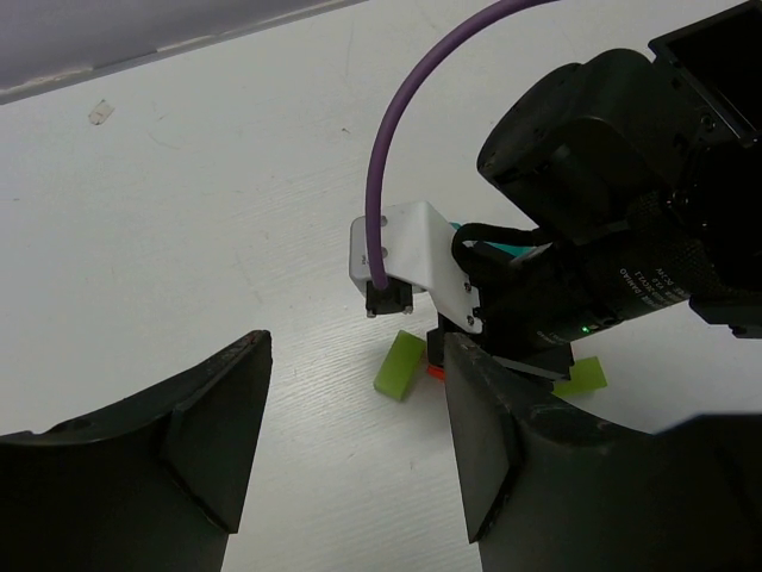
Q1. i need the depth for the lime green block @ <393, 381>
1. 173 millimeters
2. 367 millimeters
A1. 2

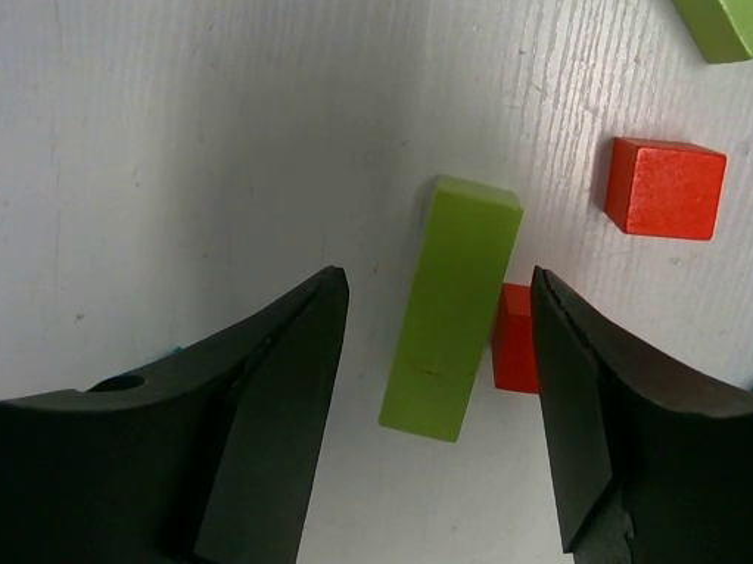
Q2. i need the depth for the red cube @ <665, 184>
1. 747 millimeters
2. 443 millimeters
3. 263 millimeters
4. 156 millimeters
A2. 4

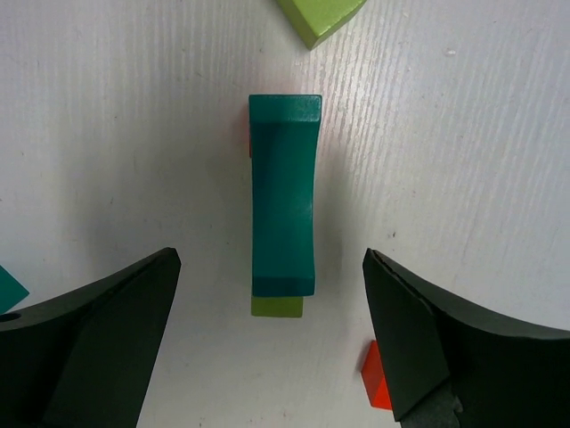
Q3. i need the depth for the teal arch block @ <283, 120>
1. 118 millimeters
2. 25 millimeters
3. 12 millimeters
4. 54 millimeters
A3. 1

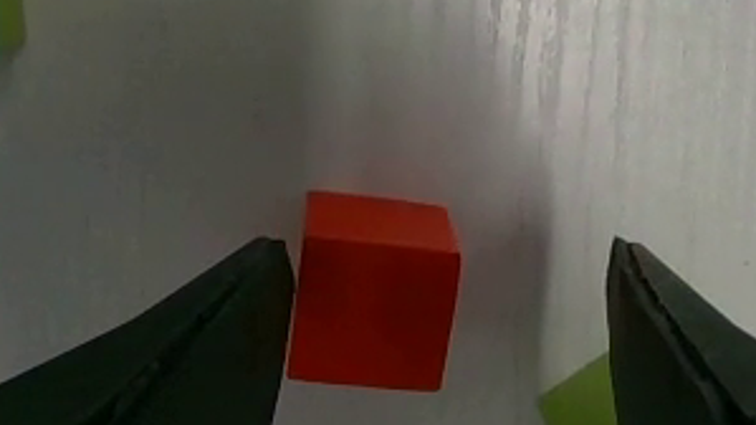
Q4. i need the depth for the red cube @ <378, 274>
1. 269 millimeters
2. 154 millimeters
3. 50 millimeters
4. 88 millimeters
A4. 2

